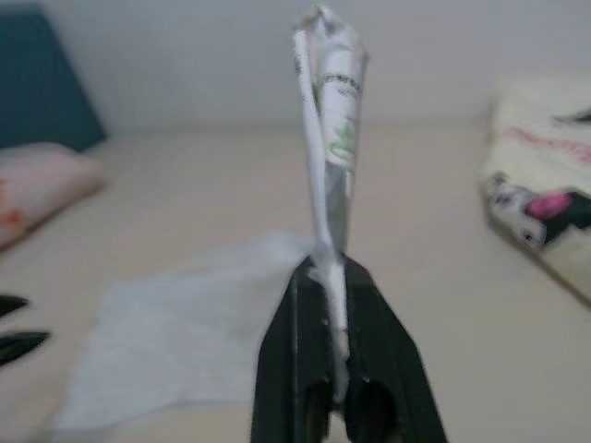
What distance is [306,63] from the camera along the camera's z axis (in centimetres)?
13.5

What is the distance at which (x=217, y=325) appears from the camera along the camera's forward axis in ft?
1.352

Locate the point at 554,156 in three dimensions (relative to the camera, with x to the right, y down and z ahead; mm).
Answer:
(316, -67, 449)

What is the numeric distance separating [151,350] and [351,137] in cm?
38.3

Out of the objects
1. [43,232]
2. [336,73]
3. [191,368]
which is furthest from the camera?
[43,232]

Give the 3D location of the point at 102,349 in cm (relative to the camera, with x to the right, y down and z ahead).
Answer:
(-22.8, 16.2, 43.1)

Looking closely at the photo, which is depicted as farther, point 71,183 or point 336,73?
point 71,183

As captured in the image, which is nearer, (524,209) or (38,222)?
(524,209)

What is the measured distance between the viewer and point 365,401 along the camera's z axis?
0.222 ft

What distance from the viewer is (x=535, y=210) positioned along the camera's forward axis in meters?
0.401

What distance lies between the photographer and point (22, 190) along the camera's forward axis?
81.6 centimetres

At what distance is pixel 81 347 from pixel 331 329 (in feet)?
1.595

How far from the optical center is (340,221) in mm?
99

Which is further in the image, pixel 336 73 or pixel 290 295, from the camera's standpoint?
pixel 336 73

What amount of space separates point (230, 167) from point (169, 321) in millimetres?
436

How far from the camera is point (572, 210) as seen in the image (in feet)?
1.186

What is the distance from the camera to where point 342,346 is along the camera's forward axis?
77 mm

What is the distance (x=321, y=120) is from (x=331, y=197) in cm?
3.1

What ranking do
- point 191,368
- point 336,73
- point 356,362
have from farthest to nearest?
point 191,368, point 336,73, point 356,362

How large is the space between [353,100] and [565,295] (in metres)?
0.343

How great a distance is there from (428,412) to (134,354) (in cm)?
41.9

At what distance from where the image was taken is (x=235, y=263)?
504 mm

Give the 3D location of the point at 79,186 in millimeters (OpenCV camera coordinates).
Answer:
(-509, -59, 867)
